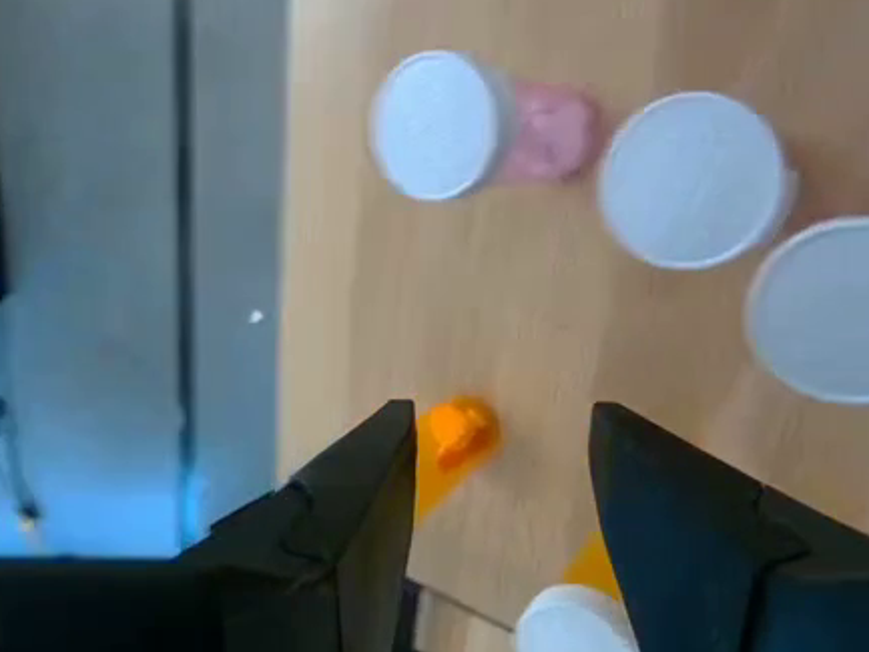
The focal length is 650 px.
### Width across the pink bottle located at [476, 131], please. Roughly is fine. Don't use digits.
two centimetres

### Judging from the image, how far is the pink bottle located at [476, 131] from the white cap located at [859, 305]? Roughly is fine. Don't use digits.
six centimetres

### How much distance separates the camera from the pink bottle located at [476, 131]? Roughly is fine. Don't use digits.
eleven centimetres

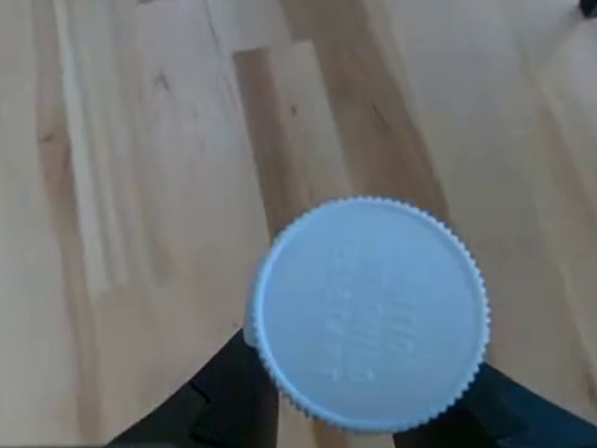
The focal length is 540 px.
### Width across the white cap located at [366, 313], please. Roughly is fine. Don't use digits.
three centimetres

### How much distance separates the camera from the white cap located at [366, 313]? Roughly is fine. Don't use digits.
six centimetres

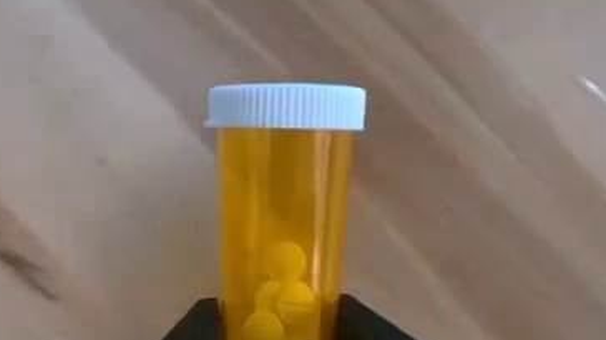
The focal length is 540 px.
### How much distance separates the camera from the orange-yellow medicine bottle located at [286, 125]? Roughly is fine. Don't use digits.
nine centimetres

